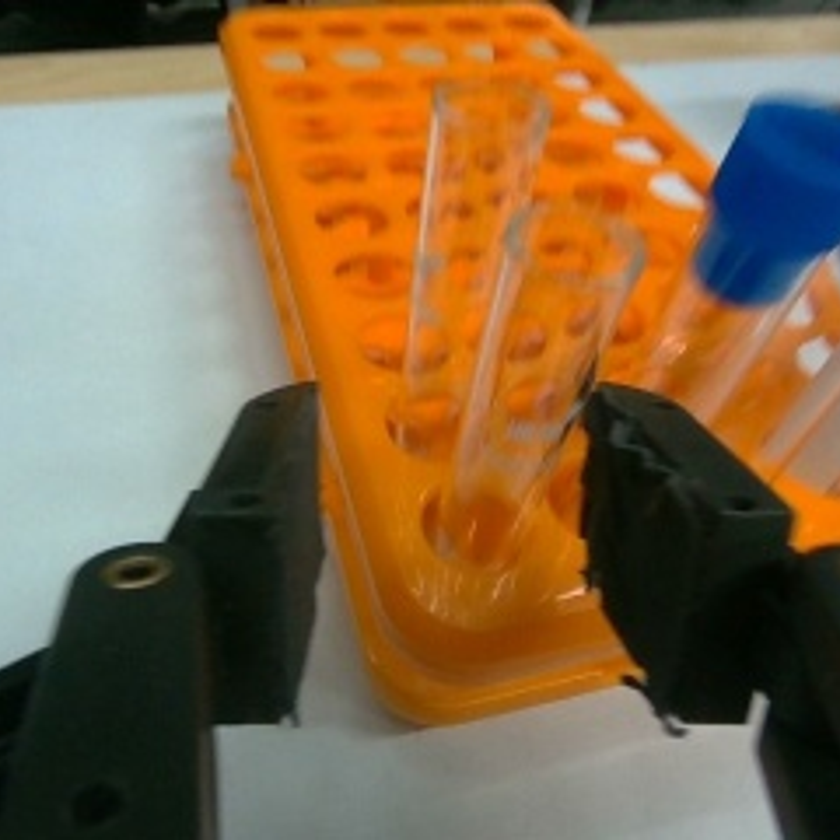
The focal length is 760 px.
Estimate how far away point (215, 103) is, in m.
0.317
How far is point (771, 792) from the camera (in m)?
0.068
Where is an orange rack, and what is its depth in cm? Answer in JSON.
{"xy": [484, 638], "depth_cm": 11.4}
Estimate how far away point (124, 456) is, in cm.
19.0
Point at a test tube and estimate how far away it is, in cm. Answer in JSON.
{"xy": [551, 309], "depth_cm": 8.8}
